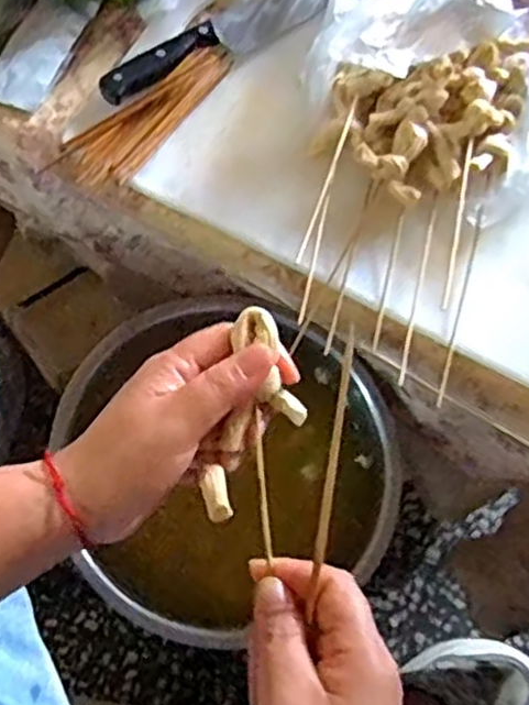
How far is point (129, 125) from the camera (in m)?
0.57
